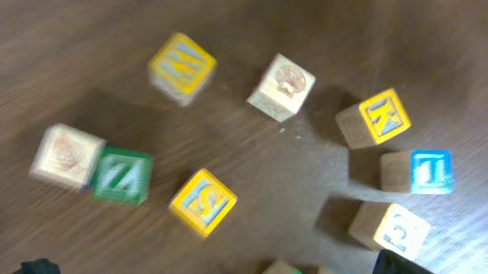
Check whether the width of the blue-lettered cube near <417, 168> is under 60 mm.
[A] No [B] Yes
[B] Yes

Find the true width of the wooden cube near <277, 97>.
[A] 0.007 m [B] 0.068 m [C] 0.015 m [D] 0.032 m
[D] 0.032 m

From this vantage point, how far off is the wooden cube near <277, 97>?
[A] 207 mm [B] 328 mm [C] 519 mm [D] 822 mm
[A] 207 mm

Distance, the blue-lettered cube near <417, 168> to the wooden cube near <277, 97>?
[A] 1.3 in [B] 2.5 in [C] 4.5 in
[C] 4.5 in

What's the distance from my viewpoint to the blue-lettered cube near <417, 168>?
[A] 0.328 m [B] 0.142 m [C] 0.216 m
[C] 0.216 m

